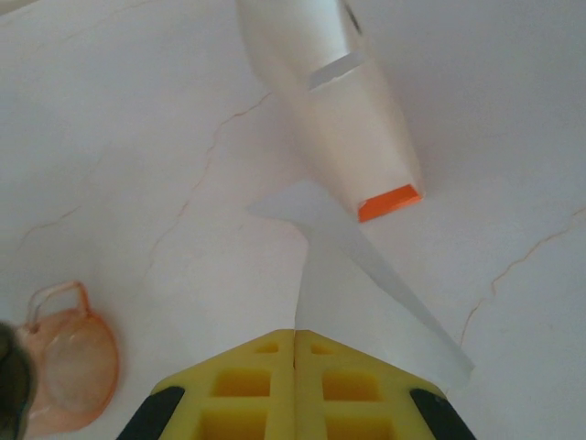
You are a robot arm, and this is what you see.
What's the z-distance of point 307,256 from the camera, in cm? 29.8 cm
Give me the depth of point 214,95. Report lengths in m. 0.349 m
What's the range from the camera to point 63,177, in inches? 15.0 in
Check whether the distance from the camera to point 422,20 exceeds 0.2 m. yes
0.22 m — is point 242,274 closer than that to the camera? no
